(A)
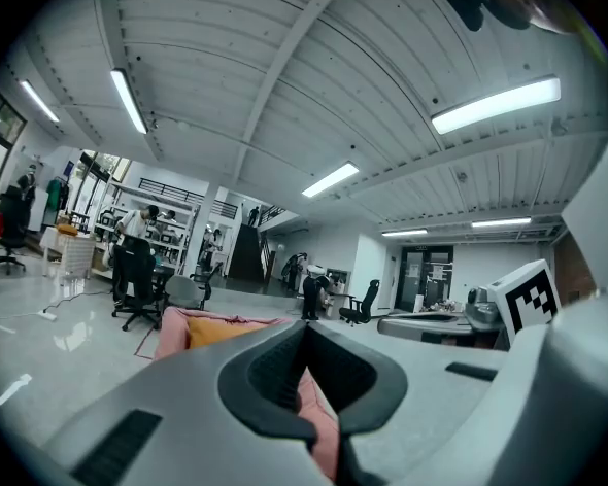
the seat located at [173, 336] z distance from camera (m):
0.42
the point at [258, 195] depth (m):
3.57
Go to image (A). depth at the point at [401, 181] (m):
2.26
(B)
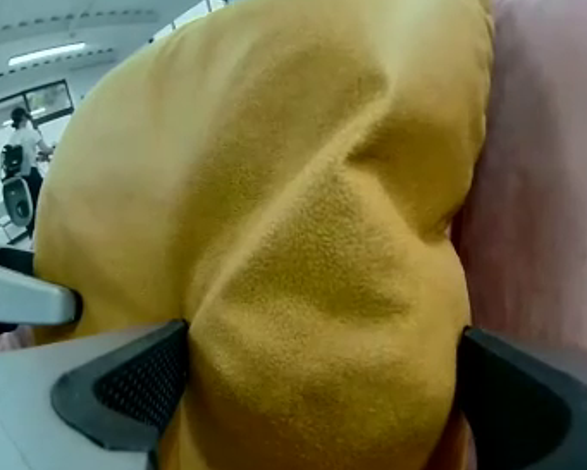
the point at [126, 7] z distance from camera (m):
2.63
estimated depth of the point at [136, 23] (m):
2.99
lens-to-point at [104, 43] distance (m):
3.35
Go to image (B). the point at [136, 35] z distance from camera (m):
3.44
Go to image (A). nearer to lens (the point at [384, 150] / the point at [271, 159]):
point at [384, 150]
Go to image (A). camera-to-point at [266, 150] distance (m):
2.28
